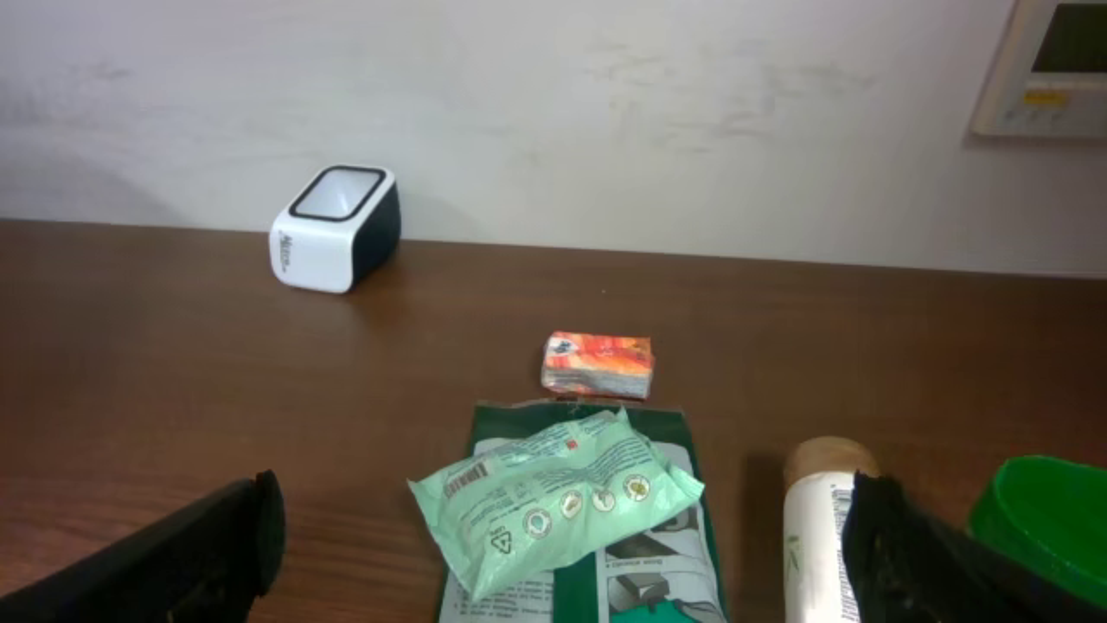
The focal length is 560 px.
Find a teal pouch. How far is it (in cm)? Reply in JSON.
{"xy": [537, 502], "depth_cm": 25.6}
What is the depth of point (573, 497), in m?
0.259
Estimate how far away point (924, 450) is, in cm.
35.4
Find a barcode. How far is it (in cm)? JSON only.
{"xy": [474, 473], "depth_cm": 27.9}
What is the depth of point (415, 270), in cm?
57.2
